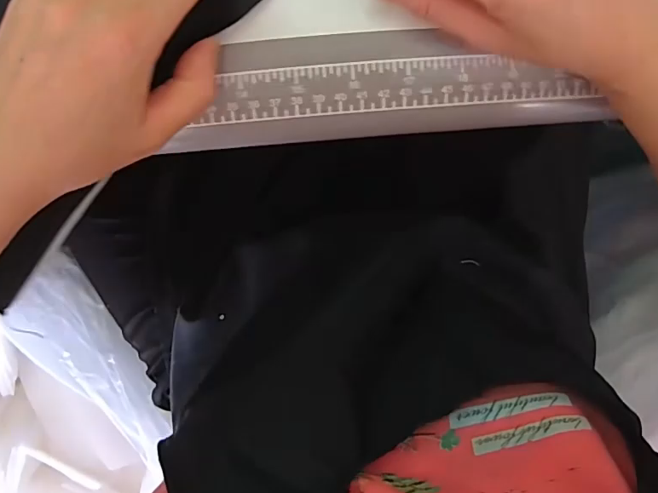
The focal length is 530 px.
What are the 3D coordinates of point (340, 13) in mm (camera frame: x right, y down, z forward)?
(5, -100, 209)

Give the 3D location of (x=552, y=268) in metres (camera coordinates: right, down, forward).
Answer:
(0.190, 0.024, 0.420)

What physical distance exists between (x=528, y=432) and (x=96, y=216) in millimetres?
468

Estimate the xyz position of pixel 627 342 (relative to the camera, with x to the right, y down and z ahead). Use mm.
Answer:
(309, 112, 480)

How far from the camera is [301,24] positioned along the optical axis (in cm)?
21.1

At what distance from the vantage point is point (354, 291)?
32.8 cm

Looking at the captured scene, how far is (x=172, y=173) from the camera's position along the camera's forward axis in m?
0.47

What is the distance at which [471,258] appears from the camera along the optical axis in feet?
1.26

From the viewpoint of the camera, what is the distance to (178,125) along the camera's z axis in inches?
7.94

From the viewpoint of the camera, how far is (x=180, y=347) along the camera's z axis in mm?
446

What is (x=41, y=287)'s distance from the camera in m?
0.50

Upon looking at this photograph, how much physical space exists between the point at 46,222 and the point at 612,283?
57.5cm

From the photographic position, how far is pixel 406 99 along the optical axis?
0.23 m

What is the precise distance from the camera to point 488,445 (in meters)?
0.23
